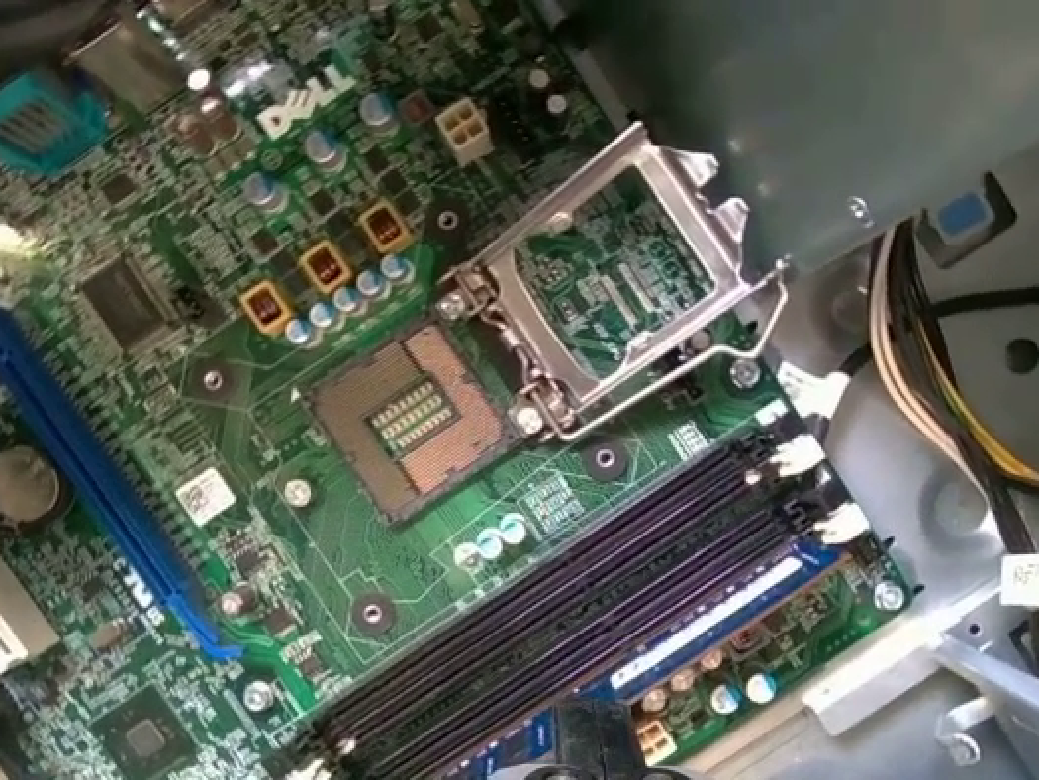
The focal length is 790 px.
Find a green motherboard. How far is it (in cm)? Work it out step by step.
Location: (169, 272)
Endpoints: (46, 179), (449, 621)
Size in the image = √((449 - 46)² + (621 - 179)²) = 598 px
Real size ≈ 15.8 cm
Depth = focal length · real size / size in the image = 790 · 15.8 / 598 = 20.9 cm
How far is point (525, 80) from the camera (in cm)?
20.2
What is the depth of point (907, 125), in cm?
11.5
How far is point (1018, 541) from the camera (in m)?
0.207
